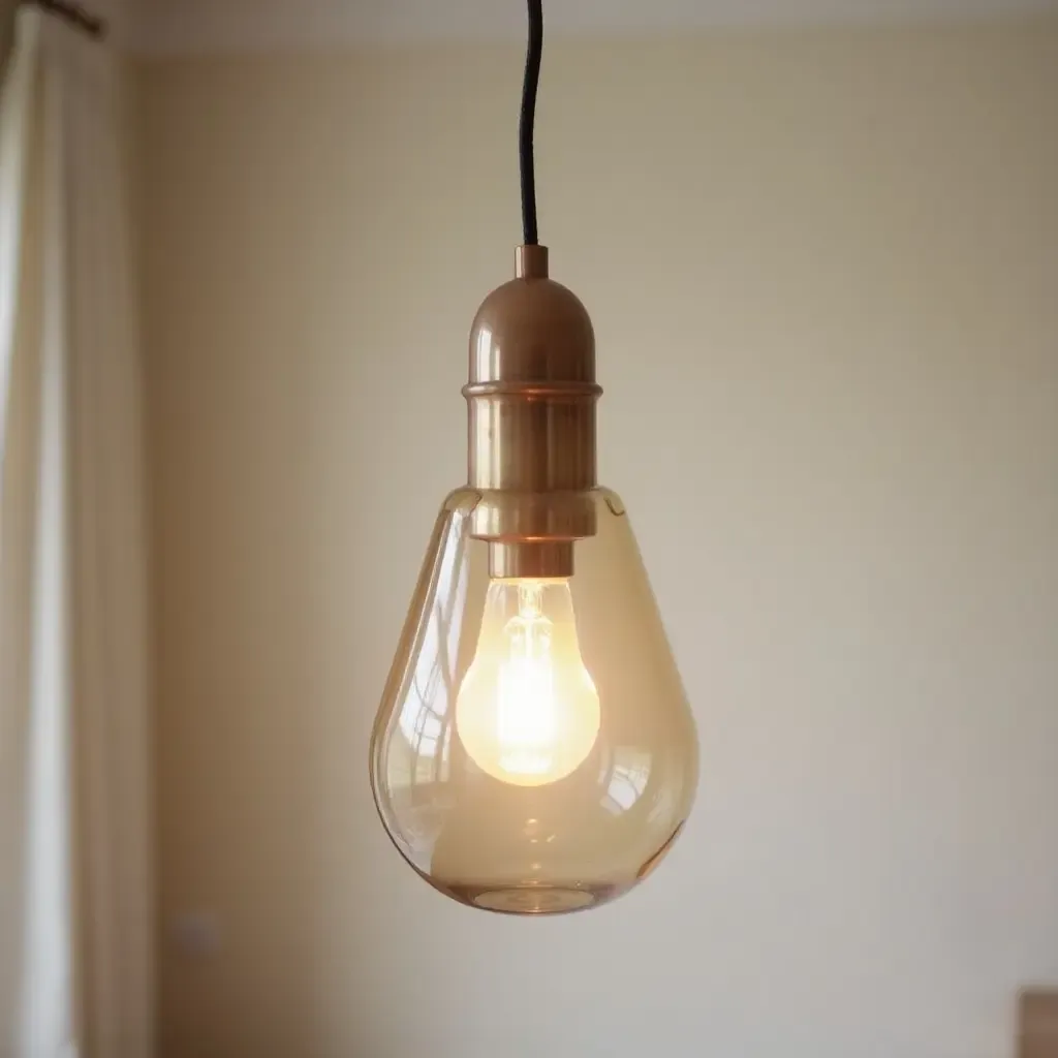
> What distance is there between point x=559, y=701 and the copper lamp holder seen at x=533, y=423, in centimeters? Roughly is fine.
11 cm
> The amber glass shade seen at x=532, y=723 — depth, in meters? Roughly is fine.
0.64 m
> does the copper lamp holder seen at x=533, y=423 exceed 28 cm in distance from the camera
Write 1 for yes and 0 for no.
1
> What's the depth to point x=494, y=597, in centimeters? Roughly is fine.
67 cm
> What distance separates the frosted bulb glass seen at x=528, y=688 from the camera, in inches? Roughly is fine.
26 in
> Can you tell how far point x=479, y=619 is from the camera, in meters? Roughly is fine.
0.66 m
